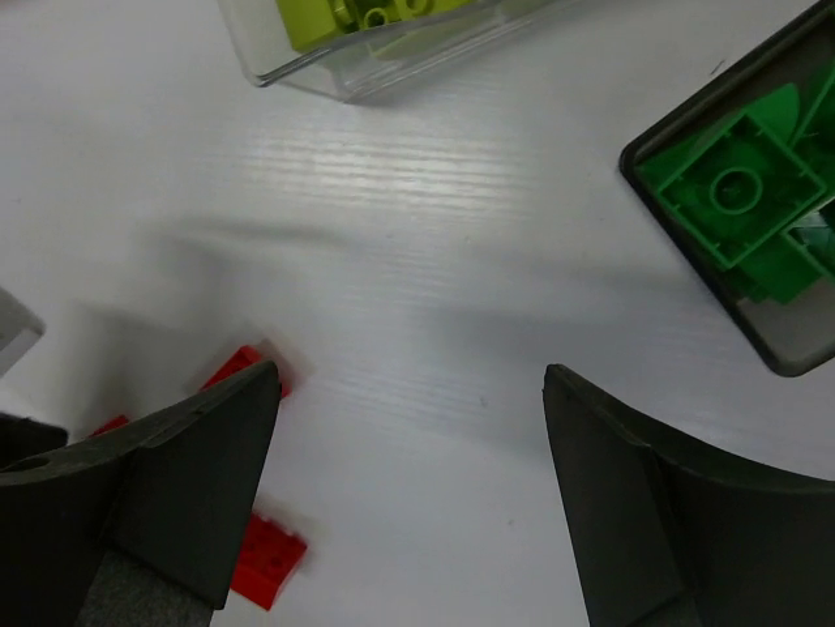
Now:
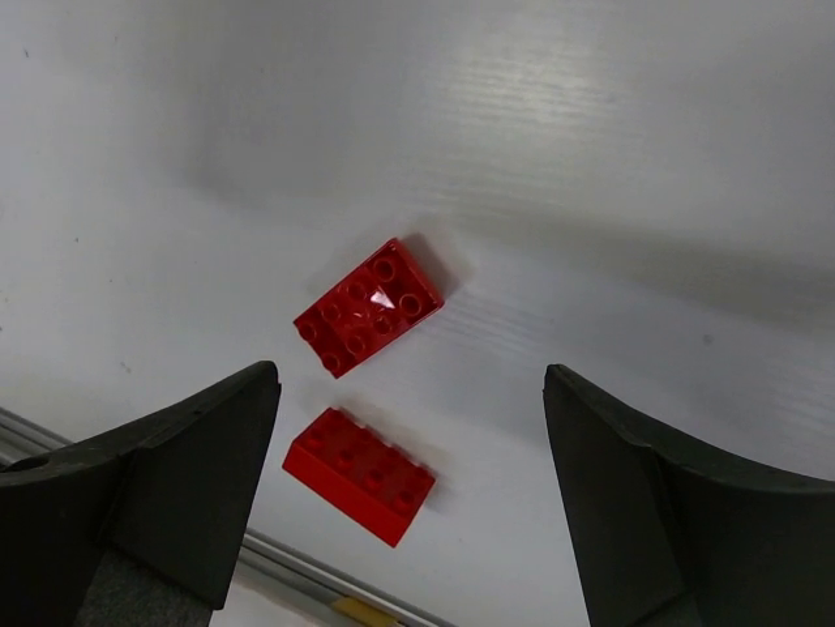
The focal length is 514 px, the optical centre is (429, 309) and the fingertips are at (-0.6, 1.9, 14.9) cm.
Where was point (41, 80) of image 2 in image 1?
out of view
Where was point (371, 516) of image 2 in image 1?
[244, 583]
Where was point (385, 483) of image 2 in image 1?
[257, 552]
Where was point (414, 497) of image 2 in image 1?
[283, 562]
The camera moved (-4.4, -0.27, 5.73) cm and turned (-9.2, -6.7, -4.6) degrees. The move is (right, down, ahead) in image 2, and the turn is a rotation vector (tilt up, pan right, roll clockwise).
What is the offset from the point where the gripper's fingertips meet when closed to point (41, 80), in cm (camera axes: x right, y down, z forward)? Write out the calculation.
In image 1: out of view, so can't triangulate
Depth ~ 25.1 cm
Right of the camera ~ -19.2 cm
Down from the camera ~ -11.4 cm
Offset = (right, down, depth) - fingertips = (-19.2, -11.4, 25.1) - (-0.6, 1.9, 14.9) = (-18.6, -13.3, 10.2) cm
Would closing now pinch that exact spot? no
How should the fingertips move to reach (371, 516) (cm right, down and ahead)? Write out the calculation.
In image 1: (244, 583)
Lens distortion: small
Without the rotation = (244, 583) rotated by (9.2, 6.7, 4.6) degrees = (303, 466)
Shift in x = 303 - 371 = -68 px
Pixels from centre = 303 - 429 = -126 px
Depth = (focal length * move right - pixels from centre * move ahead) / shift = (514 * (-4.4) - (-126) * 5.73) / (-68) = (-2261.6 - (-721.98)) / (-68) = -1539.62 / (-68) = 22.6 cm
Right of the camera = (x - centre x) * depth / focal length = (371 - 429) * 22.6 / 514 = -2.6 cm
Down from the camera = (y - centre y) * depth / focal length = (516 - 309) * 22.6 / 514 = 9.1 cm
Offset = (right, down, depth) - fingertips = (-2.6, 9.1, 22.6) - (-0.6, 1.9, 14.9) = (-2.0, 7.2, 7.7) cm
Would closing now pinch that exact spot? no
